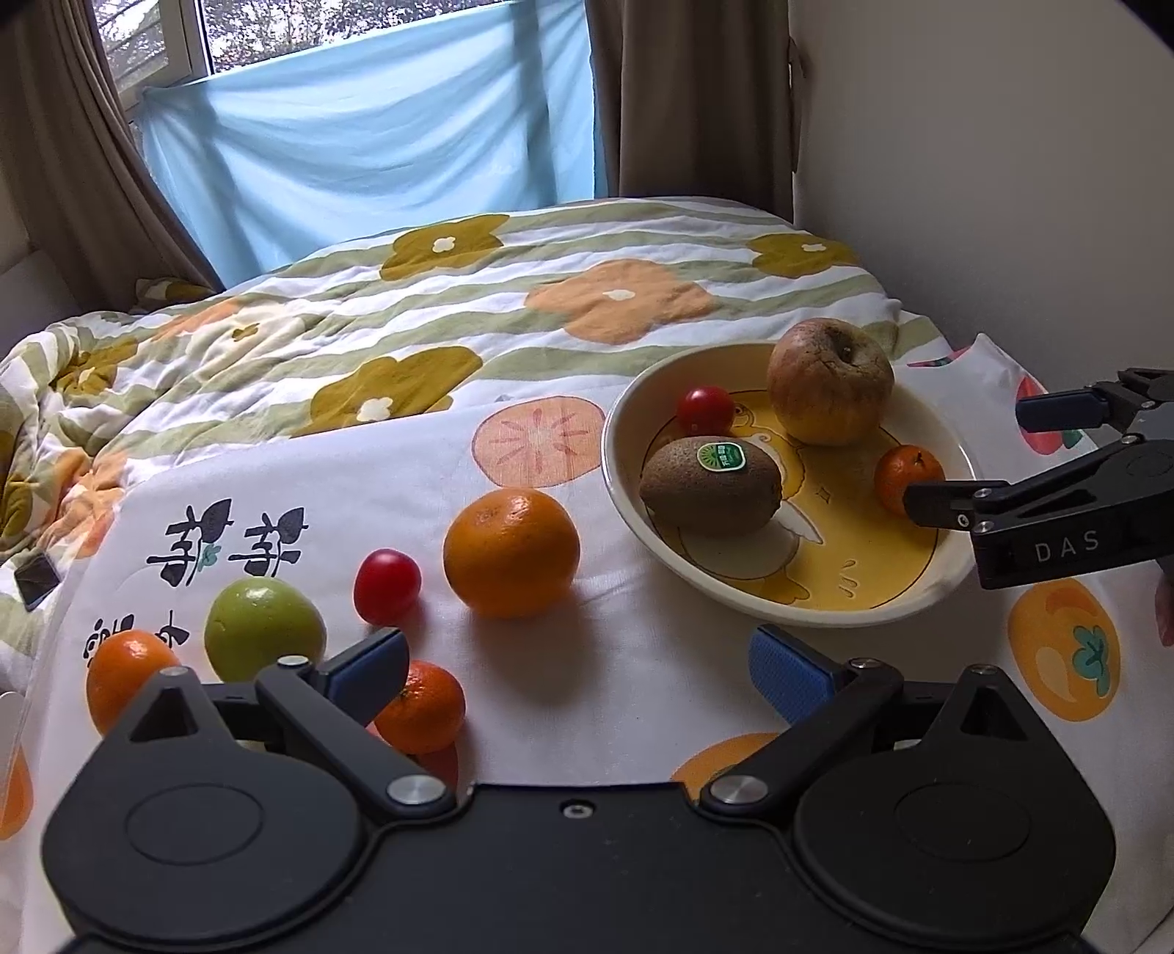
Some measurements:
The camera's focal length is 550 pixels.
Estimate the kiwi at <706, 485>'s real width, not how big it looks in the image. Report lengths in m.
0.044 m

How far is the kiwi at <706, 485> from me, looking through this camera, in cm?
23.0 cm

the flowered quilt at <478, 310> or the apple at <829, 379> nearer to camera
the apple

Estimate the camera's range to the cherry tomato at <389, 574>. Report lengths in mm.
233 mm

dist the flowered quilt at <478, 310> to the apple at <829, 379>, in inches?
27.0 in

